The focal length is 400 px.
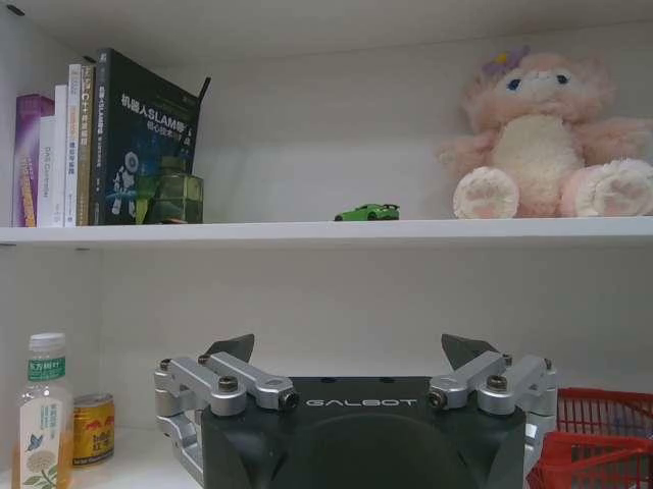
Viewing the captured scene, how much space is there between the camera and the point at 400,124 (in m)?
0.656

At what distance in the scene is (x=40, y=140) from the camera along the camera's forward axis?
0.579 metres

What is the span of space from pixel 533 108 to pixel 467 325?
326 mm

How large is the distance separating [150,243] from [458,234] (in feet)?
1.324

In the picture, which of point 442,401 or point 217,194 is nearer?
point 442,401

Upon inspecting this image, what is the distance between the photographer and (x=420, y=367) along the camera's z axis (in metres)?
0.638

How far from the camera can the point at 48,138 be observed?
575 mm

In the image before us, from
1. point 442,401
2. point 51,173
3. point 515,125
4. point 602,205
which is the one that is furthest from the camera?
point 51,173

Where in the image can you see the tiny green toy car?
[365,212]

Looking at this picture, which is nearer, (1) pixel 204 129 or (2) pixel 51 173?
(2) pixel 51 173

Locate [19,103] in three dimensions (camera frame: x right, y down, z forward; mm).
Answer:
(-453, -216, 588)

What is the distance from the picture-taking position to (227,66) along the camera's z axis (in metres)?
0.720

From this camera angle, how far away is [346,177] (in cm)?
67.0

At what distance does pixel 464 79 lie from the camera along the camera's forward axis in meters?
0.639

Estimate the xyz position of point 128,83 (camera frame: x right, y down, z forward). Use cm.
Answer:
(-29.2, -24.5, 58.5)

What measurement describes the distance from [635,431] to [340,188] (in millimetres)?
551

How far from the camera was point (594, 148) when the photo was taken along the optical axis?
493 mm

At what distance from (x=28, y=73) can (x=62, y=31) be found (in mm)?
93
